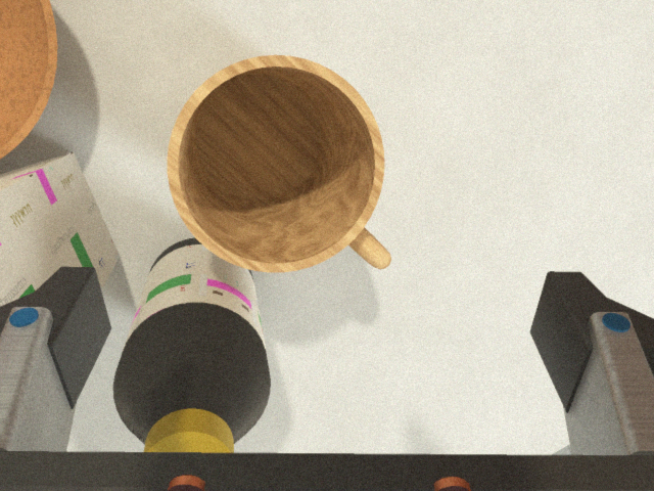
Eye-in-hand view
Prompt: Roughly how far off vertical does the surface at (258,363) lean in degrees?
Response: 29

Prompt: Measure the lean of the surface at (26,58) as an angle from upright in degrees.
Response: 47

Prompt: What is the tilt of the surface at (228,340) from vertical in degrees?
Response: 29

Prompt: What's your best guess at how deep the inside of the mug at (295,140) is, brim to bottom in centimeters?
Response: 10.8

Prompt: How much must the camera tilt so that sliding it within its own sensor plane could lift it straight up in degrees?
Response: 70

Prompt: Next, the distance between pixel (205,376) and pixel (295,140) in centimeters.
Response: 16.0

